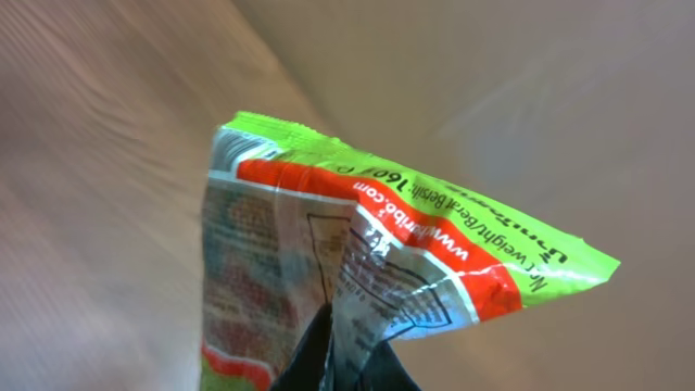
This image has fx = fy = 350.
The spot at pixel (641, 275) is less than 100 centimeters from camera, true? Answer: yes
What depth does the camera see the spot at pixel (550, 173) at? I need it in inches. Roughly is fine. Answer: approx. 16 inches
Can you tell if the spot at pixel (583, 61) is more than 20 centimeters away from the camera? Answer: yes
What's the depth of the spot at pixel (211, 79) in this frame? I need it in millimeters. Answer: approx. 475 millimeters
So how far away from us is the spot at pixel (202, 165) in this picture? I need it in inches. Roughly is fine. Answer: approx. 16 inches
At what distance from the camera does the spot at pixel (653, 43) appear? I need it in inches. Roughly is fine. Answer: approx. 12 inches
